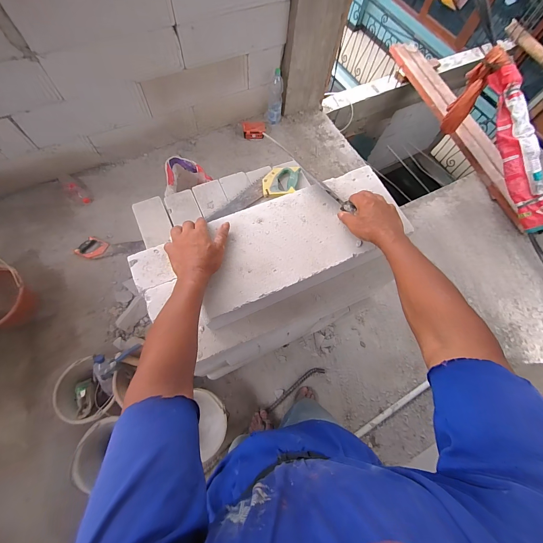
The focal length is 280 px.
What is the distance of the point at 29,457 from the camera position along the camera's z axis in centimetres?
114.1

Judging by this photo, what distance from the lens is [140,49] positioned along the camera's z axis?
1.298m

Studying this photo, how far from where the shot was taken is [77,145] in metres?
1.510

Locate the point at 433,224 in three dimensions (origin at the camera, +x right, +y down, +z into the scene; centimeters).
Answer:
(99.2, -29.1, 172.0)

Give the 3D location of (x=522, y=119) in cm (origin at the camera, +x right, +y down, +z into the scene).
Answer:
(134.5, -81.6, 150.5)

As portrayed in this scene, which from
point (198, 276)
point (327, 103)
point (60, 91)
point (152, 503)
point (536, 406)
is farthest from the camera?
point (327, 103)

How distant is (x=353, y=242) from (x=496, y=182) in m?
1.830

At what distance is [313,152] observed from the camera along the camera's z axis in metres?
1.847

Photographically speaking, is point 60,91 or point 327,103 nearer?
point 60,91

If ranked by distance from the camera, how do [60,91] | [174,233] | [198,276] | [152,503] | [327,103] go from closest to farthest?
[152,503] → [198,276] → [174,233] → [60,91] → [327,103]

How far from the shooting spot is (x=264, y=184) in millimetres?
975

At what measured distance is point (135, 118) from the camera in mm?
1570

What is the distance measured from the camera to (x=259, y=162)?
5.878 feet

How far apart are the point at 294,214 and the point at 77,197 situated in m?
1.586

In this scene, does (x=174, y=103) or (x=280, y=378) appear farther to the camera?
(x=174, y=103)

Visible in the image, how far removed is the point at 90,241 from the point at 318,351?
136.0 centimetres

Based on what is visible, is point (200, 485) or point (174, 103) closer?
point (200, 485)

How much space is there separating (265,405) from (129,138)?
1.663m

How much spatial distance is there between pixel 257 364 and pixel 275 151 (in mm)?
1334

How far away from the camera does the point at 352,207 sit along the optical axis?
0.584 metres

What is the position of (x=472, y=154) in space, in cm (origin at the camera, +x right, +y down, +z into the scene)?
(138.2, -80.6, 192.8)

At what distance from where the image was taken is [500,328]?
4.838 feet

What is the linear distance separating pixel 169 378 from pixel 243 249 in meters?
0.302
